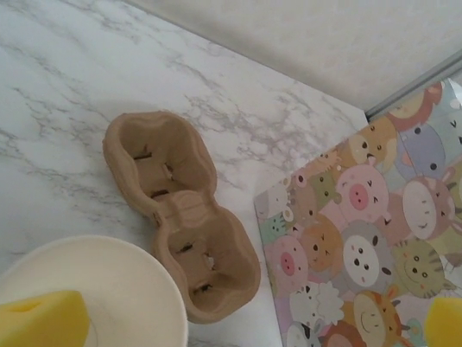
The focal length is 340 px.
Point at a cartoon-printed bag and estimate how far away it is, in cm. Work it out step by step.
Pixel: (384, 227)
Opposite edges: (358, 133), (420, 345)
Apparent size = √((420 - 358)² + (345 - 133)²) = 221 px
Physical size ≈ 20.5 cm
Depth = focal length × physical size / apparent size = 340 × 20.5 / 221 = 31.5 cm
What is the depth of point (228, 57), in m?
0.56
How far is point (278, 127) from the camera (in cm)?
57.4
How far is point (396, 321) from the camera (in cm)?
30.4
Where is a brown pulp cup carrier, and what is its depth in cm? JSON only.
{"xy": [157, 157], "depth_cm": 37.5}
